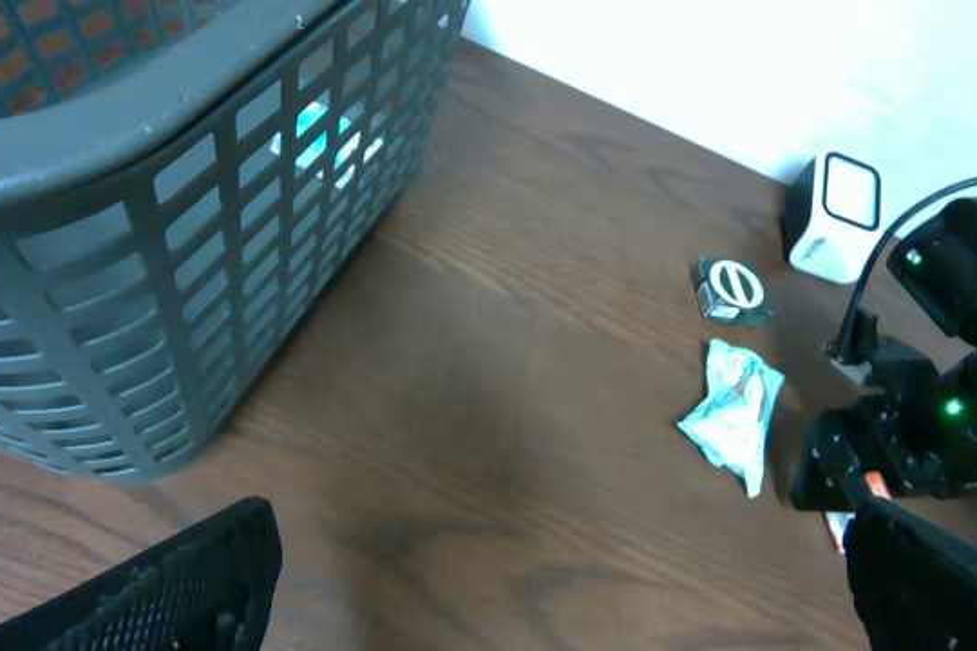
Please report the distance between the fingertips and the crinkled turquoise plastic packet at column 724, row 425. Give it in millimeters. Estimated at 373 millimeters.
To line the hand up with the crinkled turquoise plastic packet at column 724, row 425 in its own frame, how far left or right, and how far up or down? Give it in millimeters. You'd move 126 millimeters right and 190 millimeters down.
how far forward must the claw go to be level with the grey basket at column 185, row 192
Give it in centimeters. About 10.8 centimeters along the axis.
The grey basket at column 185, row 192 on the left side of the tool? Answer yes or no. yes
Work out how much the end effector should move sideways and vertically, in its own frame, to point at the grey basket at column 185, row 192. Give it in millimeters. It's 114 millimeters left and 30 millimeters up.
